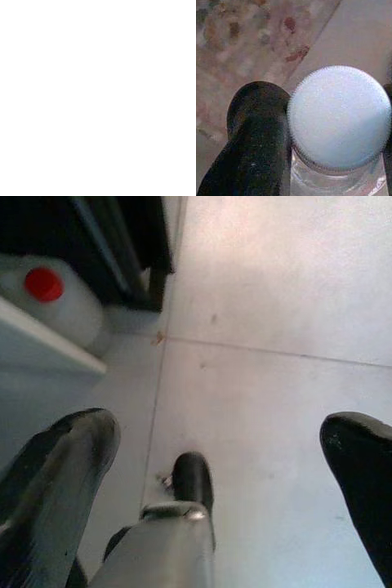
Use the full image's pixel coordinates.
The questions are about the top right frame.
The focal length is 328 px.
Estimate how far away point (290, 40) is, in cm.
64.0
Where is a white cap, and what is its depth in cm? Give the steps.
Position in the image: (338, 117)
Opposite edges: (339, 66), (339, 170)
Span in the image = 170 - 66 = 104 px
Real span: about 2.7 cm
Depth = focal length * real span / span in the image = 328 * 2.7 / 104 = 8.5 cm
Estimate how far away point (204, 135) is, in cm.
70.2
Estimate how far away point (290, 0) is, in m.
0.624
